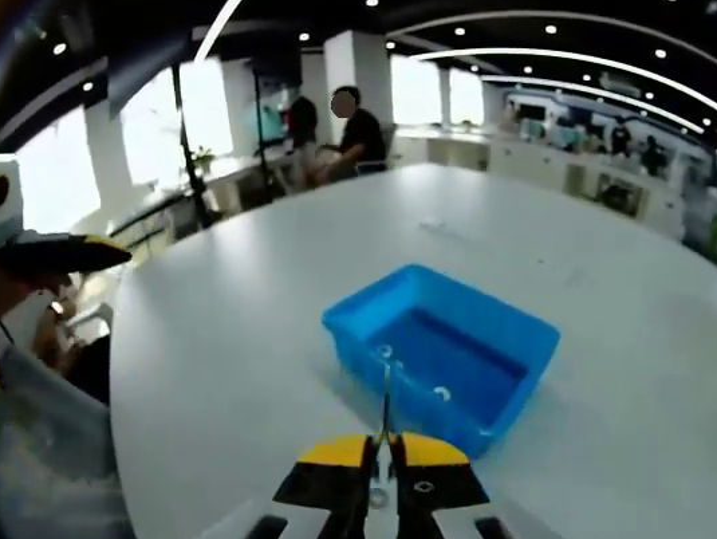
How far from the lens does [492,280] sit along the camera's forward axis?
1.155 feet

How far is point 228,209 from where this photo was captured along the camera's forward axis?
2.55m

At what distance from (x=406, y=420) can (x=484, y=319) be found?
0.12 meters

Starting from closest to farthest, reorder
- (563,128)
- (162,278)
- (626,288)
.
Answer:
(626,288), (162,278), (563,128)

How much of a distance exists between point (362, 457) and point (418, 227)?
486 millimetres

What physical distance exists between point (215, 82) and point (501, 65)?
16.367 ft

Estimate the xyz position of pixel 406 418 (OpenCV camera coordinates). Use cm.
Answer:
(3.7, 11.7, 19.8)

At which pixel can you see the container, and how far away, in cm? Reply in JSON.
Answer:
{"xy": [440, 355], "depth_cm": 25.1}

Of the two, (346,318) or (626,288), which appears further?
(626,288)

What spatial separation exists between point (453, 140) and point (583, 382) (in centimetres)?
316.3

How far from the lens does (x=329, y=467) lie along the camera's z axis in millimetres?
69

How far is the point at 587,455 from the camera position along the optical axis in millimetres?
130

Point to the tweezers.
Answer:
(386, 409)

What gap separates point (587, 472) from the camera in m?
0.12

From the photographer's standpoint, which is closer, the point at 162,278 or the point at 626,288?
the point at 626,288

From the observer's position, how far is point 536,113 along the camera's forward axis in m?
3.54

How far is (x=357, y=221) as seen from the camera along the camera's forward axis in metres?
0.57

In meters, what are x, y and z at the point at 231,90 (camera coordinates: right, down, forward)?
(-1.749, -2.427, 2.984)

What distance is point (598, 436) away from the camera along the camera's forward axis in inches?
5.49
